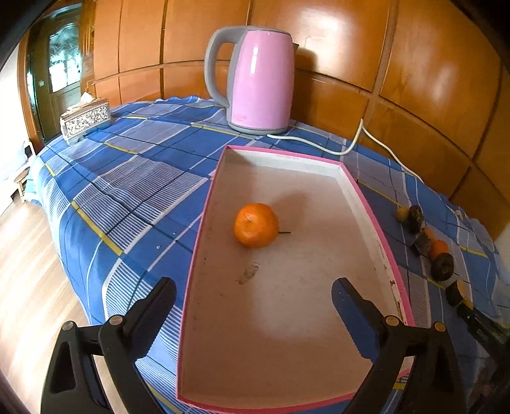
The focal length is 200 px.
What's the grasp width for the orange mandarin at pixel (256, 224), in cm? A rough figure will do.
4cm
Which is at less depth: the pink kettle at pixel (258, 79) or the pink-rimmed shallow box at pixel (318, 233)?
the pink-rimmed shallow box
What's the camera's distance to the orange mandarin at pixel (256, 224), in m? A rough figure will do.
0.17m
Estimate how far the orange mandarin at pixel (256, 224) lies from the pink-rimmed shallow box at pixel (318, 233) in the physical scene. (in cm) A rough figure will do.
8cm
